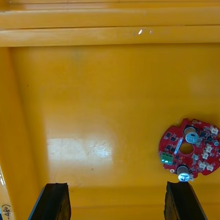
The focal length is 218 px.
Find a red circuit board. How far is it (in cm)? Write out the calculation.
Pixel: (204, 153)
Opposite edges: (163, 166), (219, 134)
Size in the image = √((219 − 163)² + (166 − 134)²) = 64 px
Real size ≈ 8.9 cm
Distance from the camera = focal length × real size / size in the image = 218 × 8.9 / 64 = 30.3 cm
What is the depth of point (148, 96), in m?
0.28
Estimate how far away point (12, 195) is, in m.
0.26
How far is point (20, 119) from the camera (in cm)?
27.7
